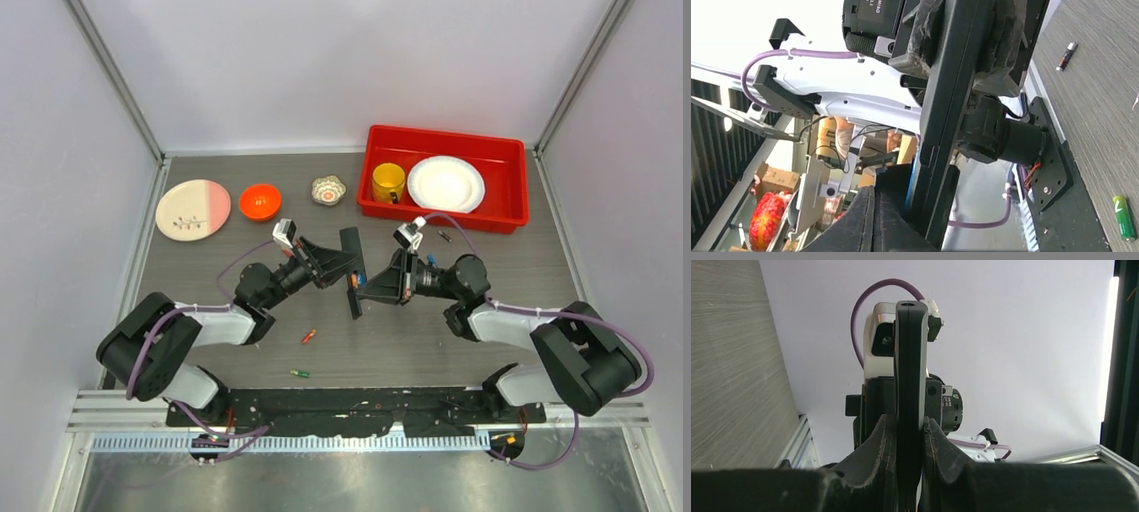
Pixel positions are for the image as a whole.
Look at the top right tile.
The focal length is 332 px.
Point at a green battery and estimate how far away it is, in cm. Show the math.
Location: (1122, 216)
Edges: (1118, 195), (1129, 239)
Apparent span = sqrt((1129 - 1118)^2 + (239 - 195)^2) = 45 px
Real span: about 4.3 cm
Distance from the camera = focal length * real span / apparent span = 332 * 4.3 / 45 = 31.7 cm
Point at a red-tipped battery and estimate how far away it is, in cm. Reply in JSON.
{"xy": [1065, 55], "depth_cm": 48.2}
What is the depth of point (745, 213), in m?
4.362
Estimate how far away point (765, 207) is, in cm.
413.8
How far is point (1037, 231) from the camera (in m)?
0.441
